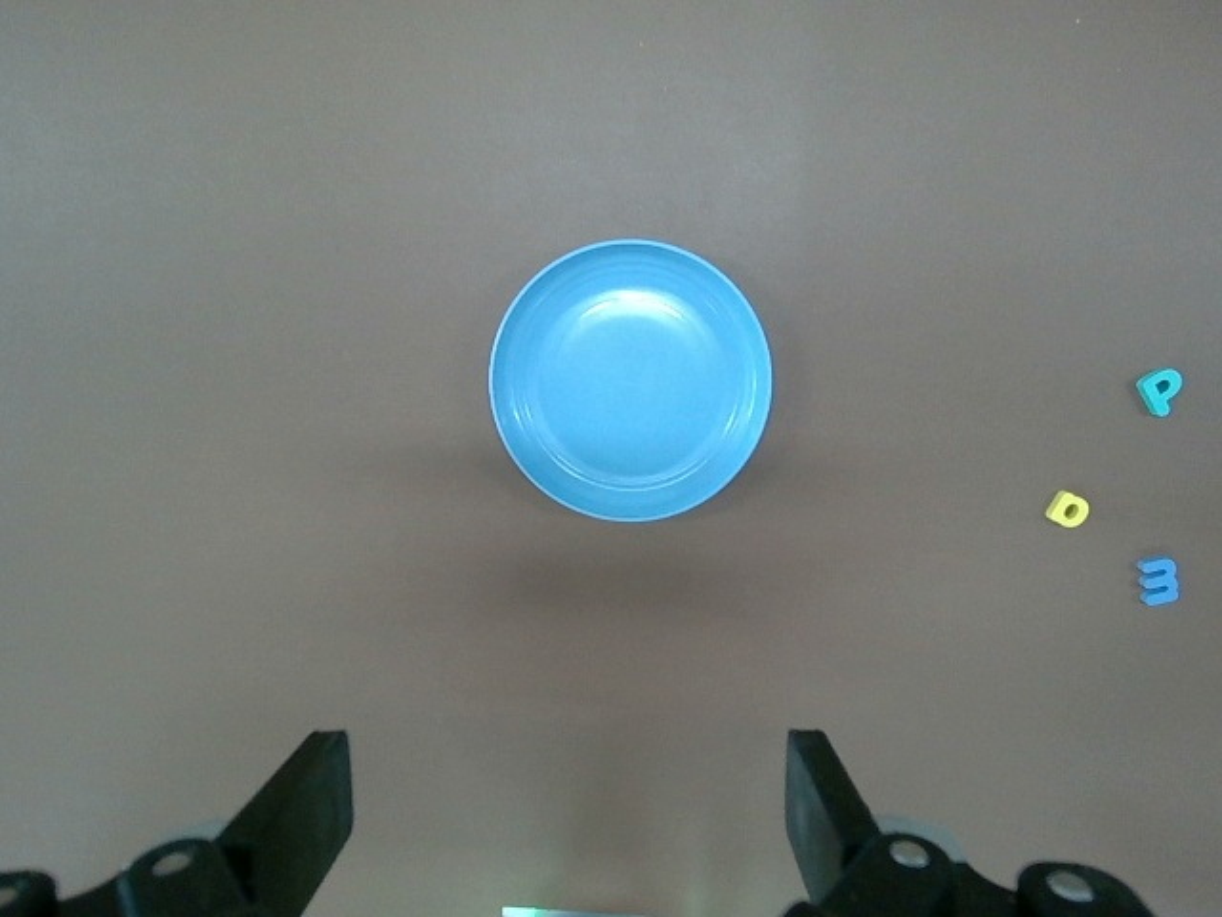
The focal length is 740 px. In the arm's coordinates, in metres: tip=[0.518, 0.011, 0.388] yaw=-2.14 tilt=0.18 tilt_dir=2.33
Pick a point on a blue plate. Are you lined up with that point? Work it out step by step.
Blue plate: pixel (631, 373)
Spot straight below the gripper: (624, 414)
Error right in the picture ≈ 0.006 m
Error up in the picture ≈ 0.030 m
Picture right, in the arm's axes = (cos(yaw), sin(yaw)) = (cos(-2.14), sin(-2.14)) = (-0.539, -0.842)
Picture up, in the arm's axes = (-sin(yaw), cos(yaw)) = (0.842, -0.539)
Move = error right × picture right + error up × picture up = 0.006 × (-0.539, -0.842) + 0.030 × (0.842, -0.539) = (0.022, -0.021) m
Target = tip + move = (0.518, 0.011) + (0.022, -0.021) = (0.540, -0.010) m
Distance to move = √(0.022² + (-0.021)²) = 0.030 m
Lined up (within 0.02 m)? 0.030 ≥ 0.02, so no
